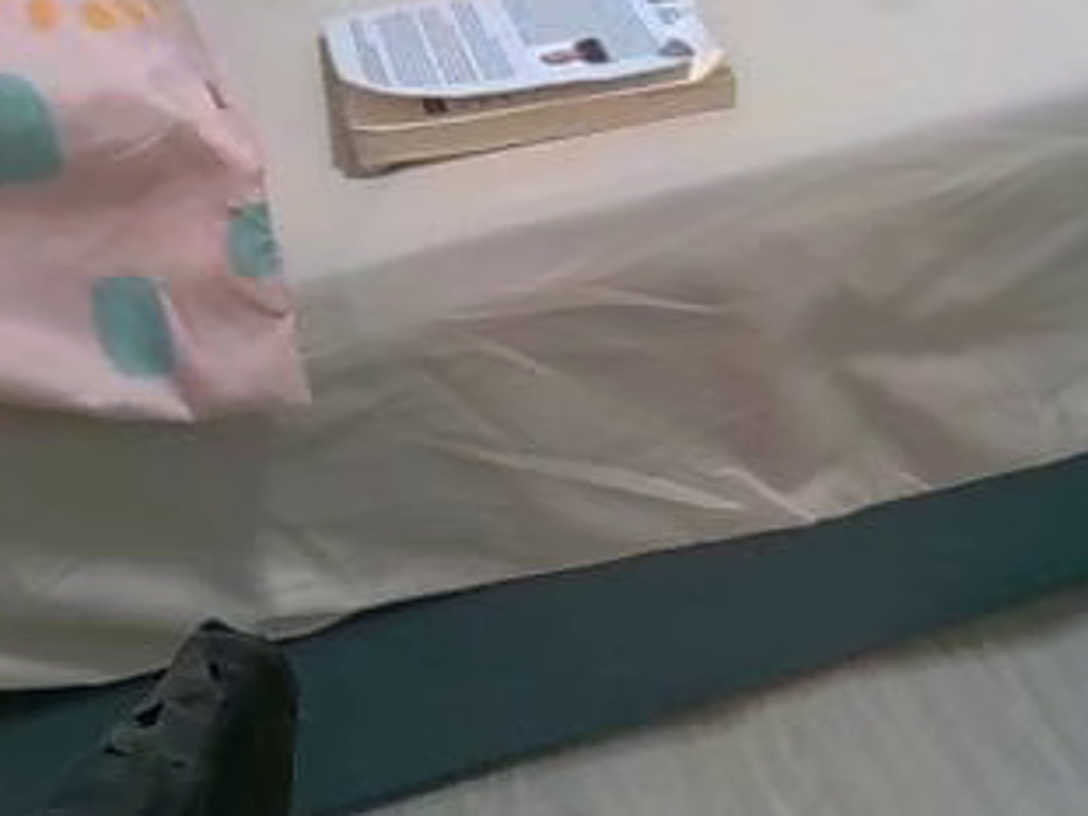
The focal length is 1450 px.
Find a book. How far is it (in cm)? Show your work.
Location: (610, 47)
Opposite edges: (331, 98), (706, 30)
Size in the image = sqrt((706 - 331)**2 + (98 - 30)**2) = 381 px
Actual size ~ 19.5 cm
Distance from the camera = focal length * actual size / size in the image = 1450 * 19.5 / 381 = 74.2 cm
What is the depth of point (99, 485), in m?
0.681
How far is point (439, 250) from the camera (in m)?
0.676
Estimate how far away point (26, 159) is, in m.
0.585
